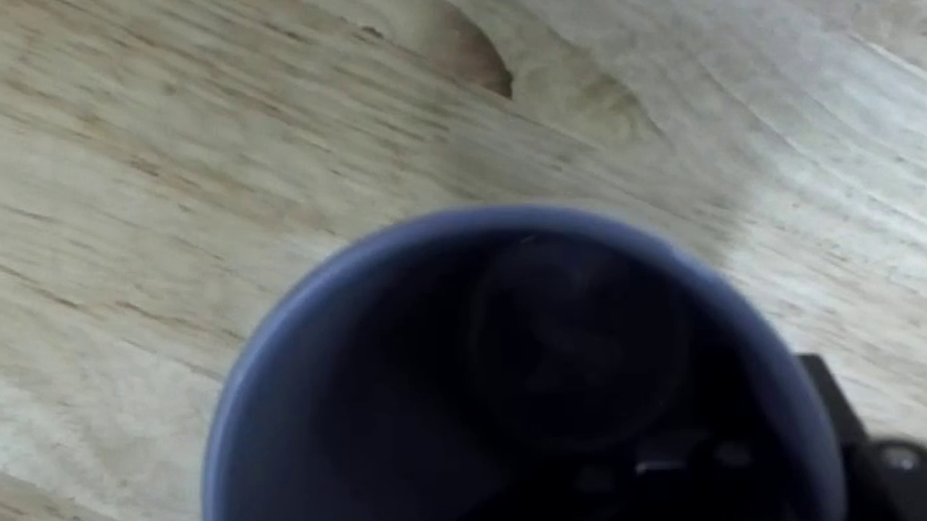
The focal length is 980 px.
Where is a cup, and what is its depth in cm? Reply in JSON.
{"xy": [392, 403], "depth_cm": 20.8}
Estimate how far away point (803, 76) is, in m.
0.244
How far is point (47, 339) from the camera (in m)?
0.264
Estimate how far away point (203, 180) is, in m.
0.253
